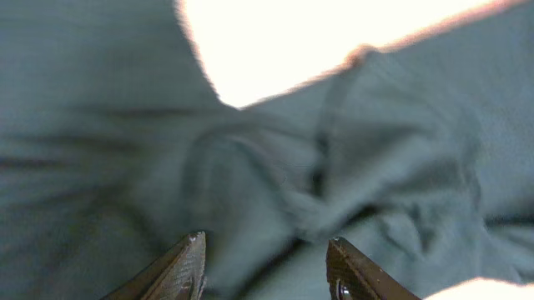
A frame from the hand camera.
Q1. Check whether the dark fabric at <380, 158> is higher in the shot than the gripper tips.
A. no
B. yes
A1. B.

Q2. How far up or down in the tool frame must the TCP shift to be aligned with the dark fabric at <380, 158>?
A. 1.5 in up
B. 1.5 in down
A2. B.

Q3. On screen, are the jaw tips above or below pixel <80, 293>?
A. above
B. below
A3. A.

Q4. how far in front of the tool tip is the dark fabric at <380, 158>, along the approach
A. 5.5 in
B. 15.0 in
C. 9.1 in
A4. A.

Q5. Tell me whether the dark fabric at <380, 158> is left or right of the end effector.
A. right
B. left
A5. A.

